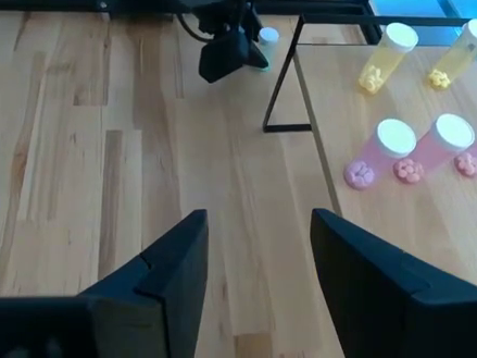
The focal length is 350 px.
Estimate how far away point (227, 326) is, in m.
0.350
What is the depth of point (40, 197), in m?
0.387
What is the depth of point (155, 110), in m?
0.462
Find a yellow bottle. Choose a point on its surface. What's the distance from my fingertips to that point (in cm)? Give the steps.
Where the fingertips would meet: pixel (266, 222), depth ~ 10.9 cm
Yellow bottle: pixel (400, 37), depth ~ 27.5 cm
Ahead = object depth - fingertip depth = 27.5 - 10.9 = 16.6 cm
Right of the fingertips ~ 12.2 cm
Down from the fingertips ~ -11.7 cm
Distance = sqrt(ahead**2 + right**2 + down**2) = sqrt(16.6**2 + 12.2**2 + (-11.7)**2) = 23.7 cm
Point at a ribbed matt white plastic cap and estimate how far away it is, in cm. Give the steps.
Pixel: (453, 133)
Edge pixels: (438, 117), (468, 147)
Apparent span = sqrt((468 - 438)**2 + (147 - 117)**2) = 42 px
Real span ~ 2.7 cm
Distance from the camera = focal length * real span / apparent span = 350 * 2.7 / 42 = 22.5 cm
